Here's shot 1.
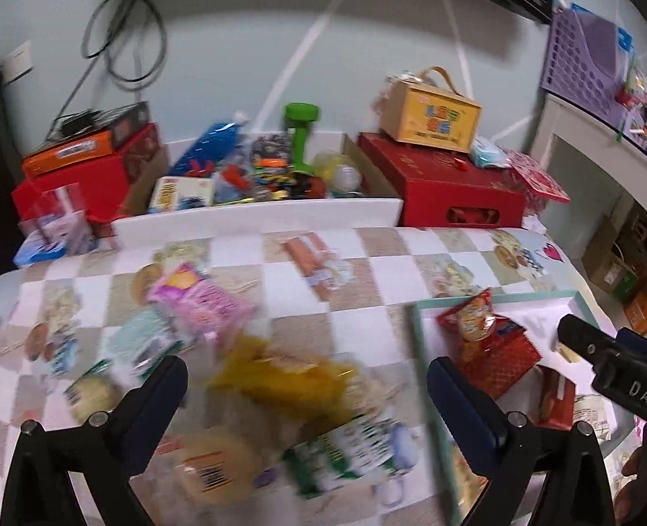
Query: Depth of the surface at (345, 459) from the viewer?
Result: 0.159 m or so.
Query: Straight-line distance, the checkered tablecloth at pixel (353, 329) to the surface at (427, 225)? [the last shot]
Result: Roughly 0.286 m in a straight line.
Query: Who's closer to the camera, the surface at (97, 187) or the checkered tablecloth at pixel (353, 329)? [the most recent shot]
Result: The nearer one is the checkered tablecloth at pixel (353, 329).
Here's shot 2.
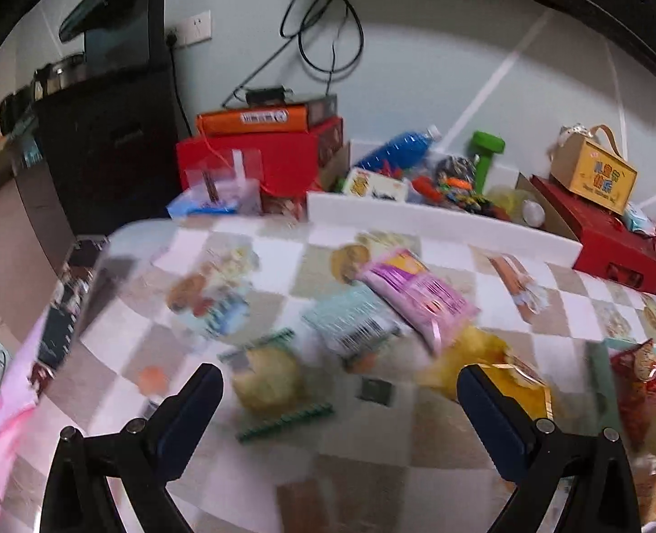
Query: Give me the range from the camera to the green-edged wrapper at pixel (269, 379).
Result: The camera is 0.173 m from the green-edged wrapper at pixel (269, 379).
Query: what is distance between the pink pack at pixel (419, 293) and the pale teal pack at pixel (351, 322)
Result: I get 0.060 m.
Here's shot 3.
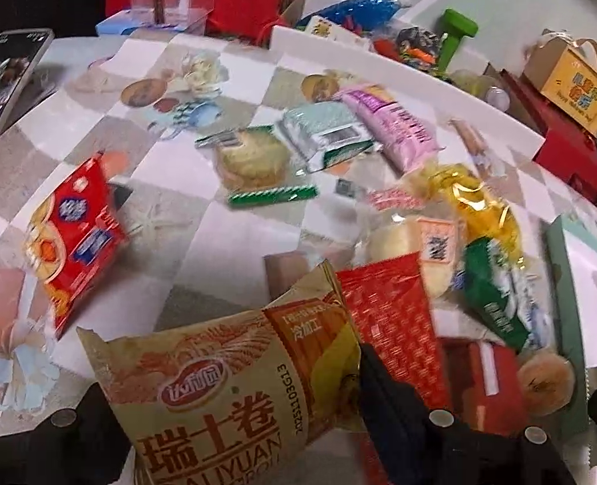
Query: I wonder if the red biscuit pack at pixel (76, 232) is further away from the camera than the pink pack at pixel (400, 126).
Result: no
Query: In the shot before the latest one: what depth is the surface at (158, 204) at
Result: About 0.487 m from the camera.
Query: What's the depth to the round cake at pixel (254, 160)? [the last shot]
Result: Approximately 0.230 m.
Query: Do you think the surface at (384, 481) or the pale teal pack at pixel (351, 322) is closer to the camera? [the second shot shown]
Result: The surface at (384, 481) is closer to the camera.
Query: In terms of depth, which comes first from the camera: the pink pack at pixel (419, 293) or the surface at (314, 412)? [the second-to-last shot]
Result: The nearer one is the surface at (314, 412).
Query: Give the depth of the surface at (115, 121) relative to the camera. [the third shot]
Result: Somewhere near 0.254 m.
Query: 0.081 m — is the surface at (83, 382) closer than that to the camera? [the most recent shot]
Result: no
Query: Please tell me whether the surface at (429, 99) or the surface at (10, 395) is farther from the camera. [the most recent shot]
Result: The surface at (429, 99) is further away.
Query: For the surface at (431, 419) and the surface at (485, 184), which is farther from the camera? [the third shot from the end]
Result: Probably the surface at (485, 184).
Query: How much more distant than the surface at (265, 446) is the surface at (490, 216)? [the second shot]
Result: I'd say 0.279 m.
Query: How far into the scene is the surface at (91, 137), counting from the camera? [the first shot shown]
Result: The depth is 0.324 m.
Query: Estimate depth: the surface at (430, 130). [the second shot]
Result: I'd say 0.465 m.
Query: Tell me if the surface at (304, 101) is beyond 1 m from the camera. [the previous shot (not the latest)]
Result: no
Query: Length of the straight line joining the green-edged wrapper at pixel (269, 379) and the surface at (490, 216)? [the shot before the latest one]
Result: Just about 0.451 m.
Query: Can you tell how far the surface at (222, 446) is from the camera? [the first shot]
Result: 0.141 m or so.
